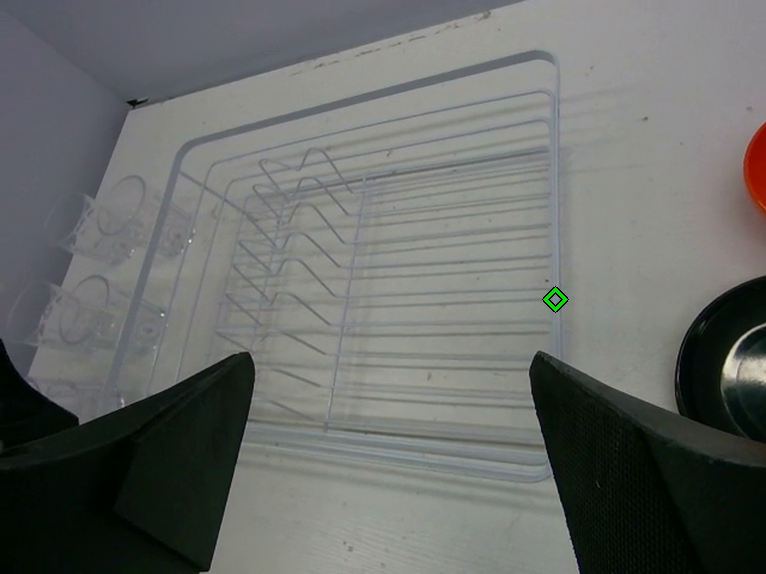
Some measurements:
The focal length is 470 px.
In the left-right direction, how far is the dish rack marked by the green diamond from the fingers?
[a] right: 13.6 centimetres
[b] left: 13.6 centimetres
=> a
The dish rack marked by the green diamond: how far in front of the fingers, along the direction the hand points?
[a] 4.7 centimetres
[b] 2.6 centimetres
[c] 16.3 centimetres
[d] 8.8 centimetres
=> c
